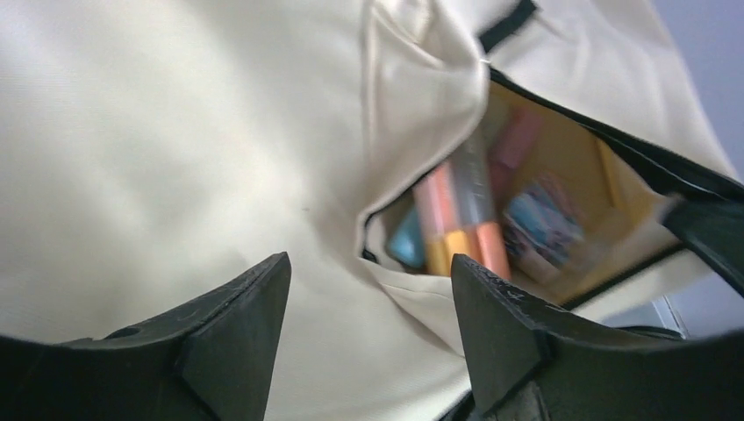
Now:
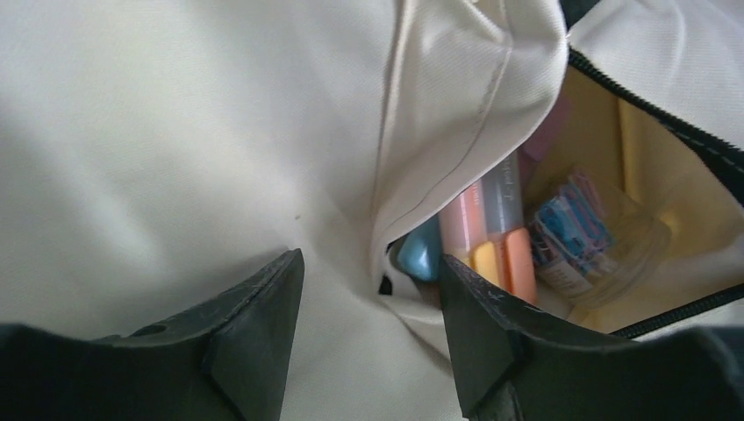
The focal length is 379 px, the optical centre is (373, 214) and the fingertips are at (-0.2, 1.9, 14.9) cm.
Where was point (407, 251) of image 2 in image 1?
[395, 240]
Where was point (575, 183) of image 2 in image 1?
[540, 184]
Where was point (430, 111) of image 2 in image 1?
[398, 123]
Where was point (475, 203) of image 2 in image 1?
[446, 197]
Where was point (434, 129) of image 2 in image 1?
[403, 136]
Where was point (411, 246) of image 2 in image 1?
[399, 236]
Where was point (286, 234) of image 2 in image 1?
[294, 223]
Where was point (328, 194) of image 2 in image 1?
[330, 191]
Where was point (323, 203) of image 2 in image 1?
[326, 198]
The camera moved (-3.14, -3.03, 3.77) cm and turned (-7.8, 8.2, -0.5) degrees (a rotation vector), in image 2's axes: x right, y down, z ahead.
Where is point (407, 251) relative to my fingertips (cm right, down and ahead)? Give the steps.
In image 1: (395, 240)
Lens distortion: small
With the camera's turn undone = (395, 240) rotated by (7.8, -8.2, 0.5) degrees = (341, 188)
Disparity in x = 341 - 407 = -66 px
Pixels from centre = 341 - 373 = -32 px
Depth = (focal length * move right - pixels from centre * move ahead) / disparity = (379 * (-3.14) - (-32) * 3.77) / (-66) = (-1190.06 - (-120.64)) / (-66) = -1069.42 / (-66) = 16.2 cm
Right of the camera = (x - centre x) * depth / focal length = (407 - 373) * 16.2 / 379 = 1.5 cm
Down from the camera = (y - centre y) * depth / focal length = (251 - 214) * 16.2 / 379 = 1.6 cm
From the fingertips = (right, down, depth) - fingertips = (1.5, 1.6, 16.2) - (-0.2, 1.9, 14.9) = (1.7, -0.3, 1.3) cm
Is that point where the fingertips would close? maybe
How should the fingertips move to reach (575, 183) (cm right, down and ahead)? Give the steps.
In image 1: (540, 184)
Lens distortion: small
With the camera's turn undone = (540, 184) rotated by (7.8, -8.2, 0.5) degrees = (482, 135)
Disparity in x = 482 - 575 = -93 px
Pixels from centre = 482 - 373 = 109 px
Depth = (focal length * move right - pixels from centre * move ahead) / disparity = (379 * (-3.14) - 109 * 3.77) / (-93) = (-1190.06 - 410.93) / (-93) = -1600.99 / (-93) = 17.2 cm
Right of the camera = (x - centre x) * depth / focal length = (575 - 373) * 17.2 / 379 = 9.2 cm
Down from the camera = (y - centre y) * depth / focal length = (183 - 214) * 17.2 / 379 = -1.4 cm
From the fingertips = (right, down, depth) - fingertips = (9.2, -1.4, 17.2) - (-0.2, 1.9, 14.9) = (9.4, -3.3, 2.3) cm
Is that point where the fingertips would close? no
